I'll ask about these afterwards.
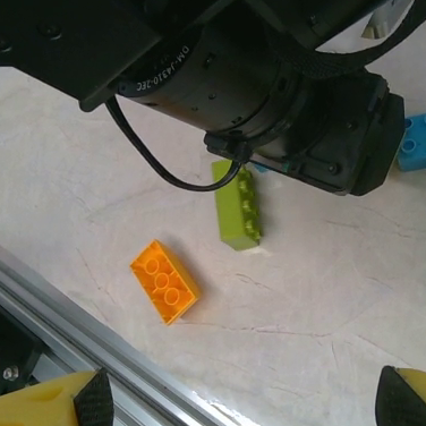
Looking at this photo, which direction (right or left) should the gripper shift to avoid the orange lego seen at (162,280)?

Right.

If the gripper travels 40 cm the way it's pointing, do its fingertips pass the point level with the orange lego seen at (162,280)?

Yes.

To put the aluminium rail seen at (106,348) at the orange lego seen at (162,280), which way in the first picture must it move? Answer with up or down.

Up.

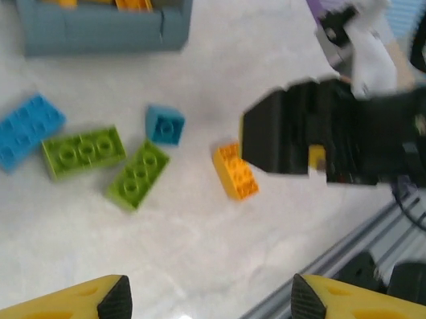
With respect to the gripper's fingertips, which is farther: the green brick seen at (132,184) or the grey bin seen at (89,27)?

The grey bin.

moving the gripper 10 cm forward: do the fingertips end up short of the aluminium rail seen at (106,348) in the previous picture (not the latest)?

Yes.

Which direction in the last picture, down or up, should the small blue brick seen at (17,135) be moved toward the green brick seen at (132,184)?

Down.

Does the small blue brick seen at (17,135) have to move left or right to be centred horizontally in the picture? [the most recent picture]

Right.

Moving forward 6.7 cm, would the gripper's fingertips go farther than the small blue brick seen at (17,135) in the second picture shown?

No.

